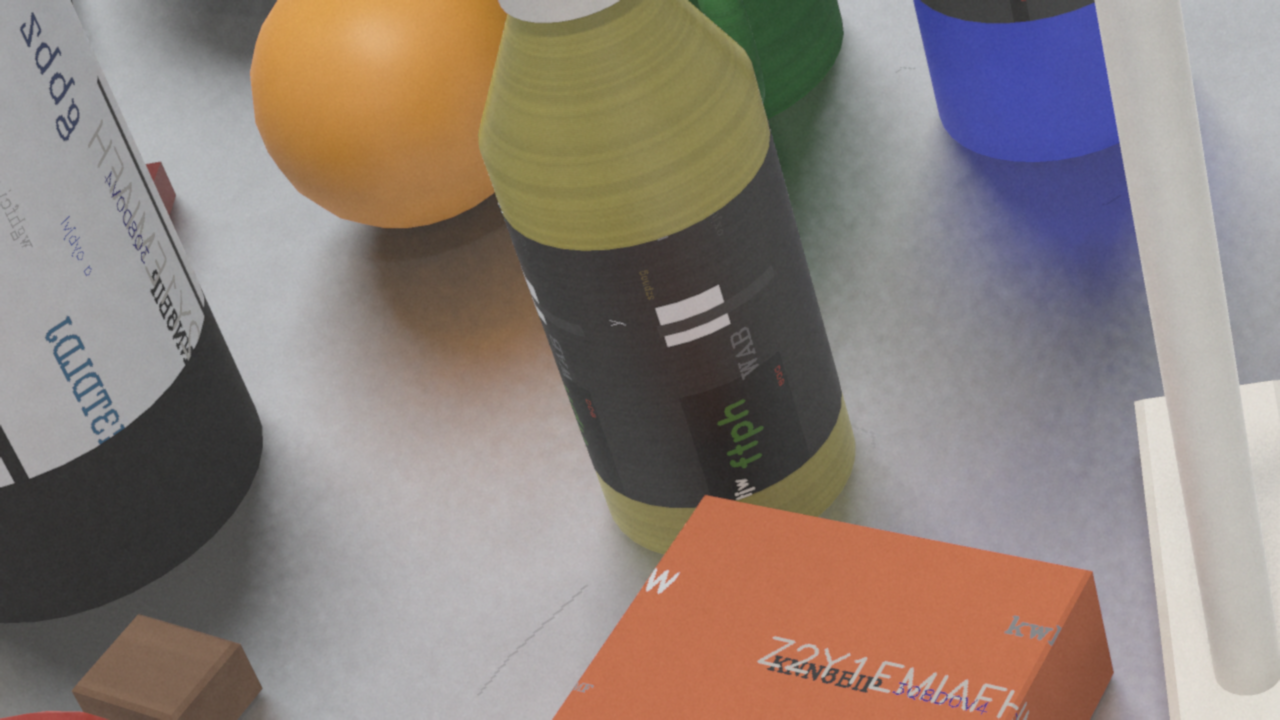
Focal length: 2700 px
Query: Give me the depth of pixel x=474, y=98.
Result: 64.9 cm
Query: How far away from the viewer does pixel x=17, y=100 sit?
Result: 54.3 cm
Query: What's the distance to pixel x=1234, y=675 from the camera position?
Result: 48.3 cm
Query: Is it the case that pixel x=769, y=217 lies farther from the camera than pixel x=942, y=8? (yes/no)
Result: no
Query: How far does the camera sit from pixel x=490, y=39?
Result: 65.2 cm
Query: In this image, is pixel x=157, y=485 over 25 cm away from the camera? (yes/no)
Result: yes
